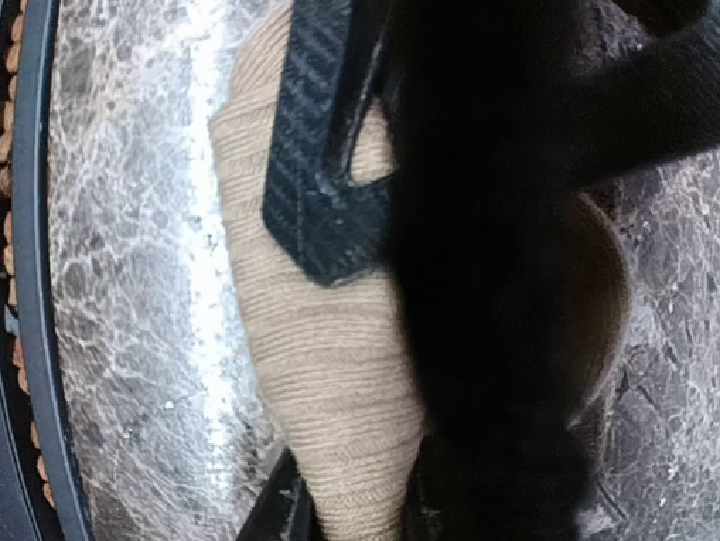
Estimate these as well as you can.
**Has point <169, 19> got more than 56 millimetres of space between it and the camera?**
Yes.

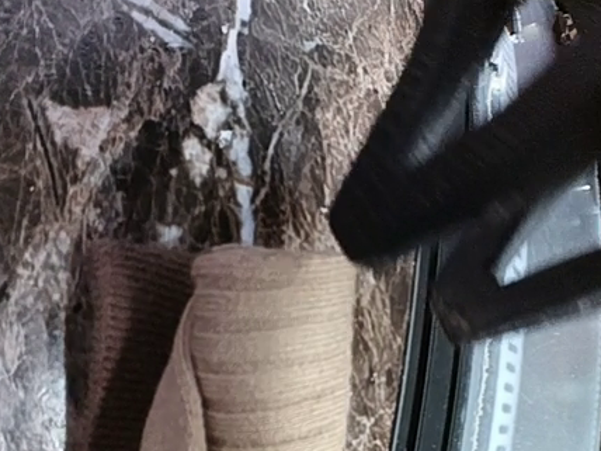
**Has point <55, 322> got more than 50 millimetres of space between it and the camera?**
Yes.

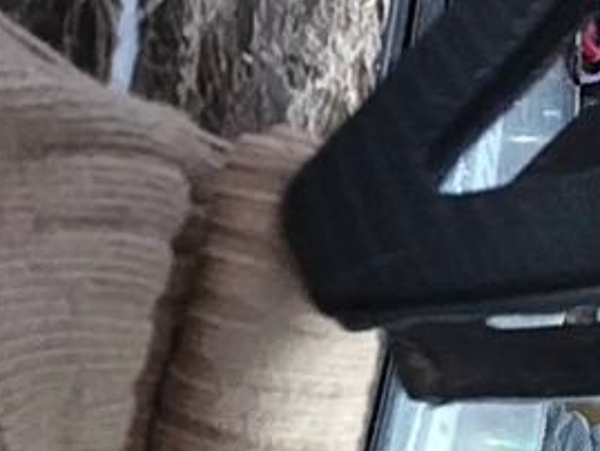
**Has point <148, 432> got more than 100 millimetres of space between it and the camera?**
No.

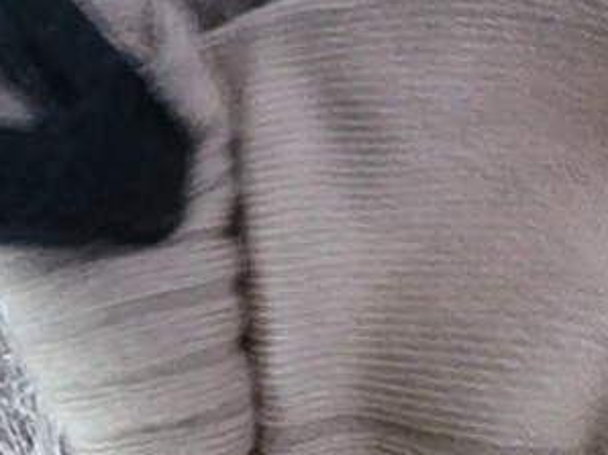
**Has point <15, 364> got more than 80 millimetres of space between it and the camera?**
Yes.

